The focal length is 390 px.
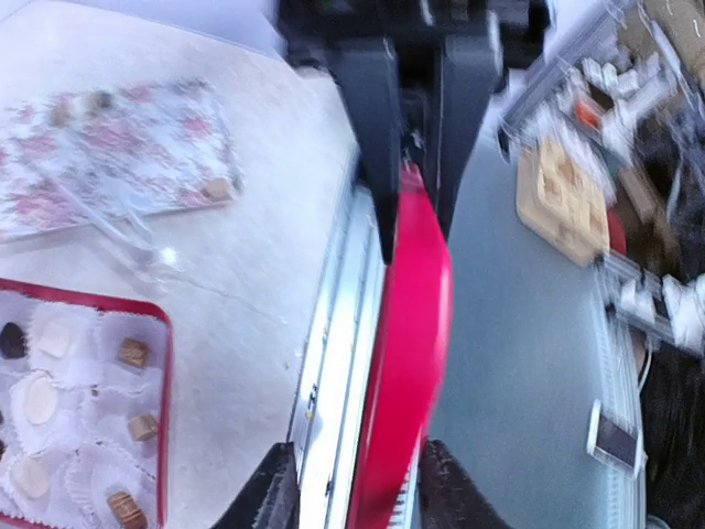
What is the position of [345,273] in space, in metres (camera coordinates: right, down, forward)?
(-0.009, 0.009, 0.424)

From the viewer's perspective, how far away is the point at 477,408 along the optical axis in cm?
40.2

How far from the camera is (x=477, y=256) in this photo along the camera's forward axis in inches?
20.51

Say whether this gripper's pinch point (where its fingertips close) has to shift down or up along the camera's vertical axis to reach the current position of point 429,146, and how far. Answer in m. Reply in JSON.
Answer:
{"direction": "up", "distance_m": 0.091}

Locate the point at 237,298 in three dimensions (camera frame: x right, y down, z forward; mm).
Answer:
(-111, 31, 360)

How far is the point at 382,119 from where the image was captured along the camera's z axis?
0.390 feet

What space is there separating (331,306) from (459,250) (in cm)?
21.1

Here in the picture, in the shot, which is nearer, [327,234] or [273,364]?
[273,364]

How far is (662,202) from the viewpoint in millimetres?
2767

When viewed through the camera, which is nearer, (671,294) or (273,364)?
(273,364)

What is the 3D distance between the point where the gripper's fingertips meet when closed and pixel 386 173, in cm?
8.8

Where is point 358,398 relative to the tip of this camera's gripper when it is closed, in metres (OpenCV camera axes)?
(0.003, 0.077, 0.266)

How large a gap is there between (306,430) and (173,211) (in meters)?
0.26

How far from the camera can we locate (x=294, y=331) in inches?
14.52

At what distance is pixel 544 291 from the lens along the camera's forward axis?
548 mm

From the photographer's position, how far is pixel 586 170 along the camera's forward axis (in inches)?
26.74

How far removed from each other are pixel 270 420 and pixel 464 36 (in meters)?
0.32

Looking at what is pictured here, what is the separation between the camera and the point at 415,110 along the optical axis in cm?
13.9

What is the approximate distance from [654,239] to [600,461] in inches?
101.92

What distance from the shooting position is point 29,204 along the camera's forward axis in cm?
30.4

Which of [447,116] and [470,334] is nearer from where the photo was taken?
[447,116]

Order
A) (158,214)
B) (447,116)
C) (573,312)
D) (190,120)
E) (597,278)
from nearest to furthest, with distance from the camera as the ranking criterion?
(447,116) → (158,214) → (190,120) → (573,312) → (597,278)

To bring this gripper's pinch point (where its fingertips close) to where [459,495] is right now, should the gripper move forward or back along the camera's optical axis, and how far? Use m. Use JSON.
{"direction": "back", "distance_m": 0.029}

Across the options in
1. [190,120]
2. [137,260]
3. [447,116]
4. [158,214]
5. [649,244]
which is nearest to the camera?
[447,116]

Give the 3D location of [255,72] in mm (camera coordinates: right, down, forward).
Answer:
(-153, -300, 543)

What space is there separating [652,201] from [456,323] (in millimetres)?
2799
